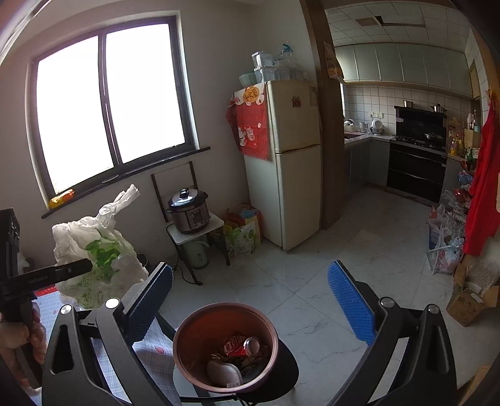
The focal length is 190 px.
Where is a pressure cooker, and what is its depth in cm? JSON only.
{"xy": [188, 210], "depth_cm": 123.5}
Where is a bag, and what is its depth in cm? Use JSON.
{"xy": [92, 239], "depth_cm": 16.5}
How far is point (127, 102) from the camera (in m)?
1.174
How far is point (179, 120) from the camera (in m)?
1.530
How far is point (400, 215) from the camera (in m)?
1.791
